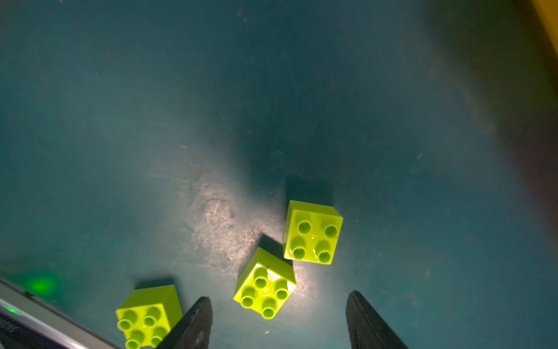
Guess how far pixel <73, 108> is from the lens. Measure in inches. 4.6
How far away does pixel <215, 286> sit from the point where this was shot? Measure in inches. 5.9
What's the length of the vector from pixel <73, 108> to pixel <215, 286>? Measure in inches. 5.6
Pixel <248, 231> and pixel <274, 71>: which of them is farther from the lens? pixel <248, 231>
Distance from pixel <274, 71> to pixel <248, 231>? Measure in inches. 3.9
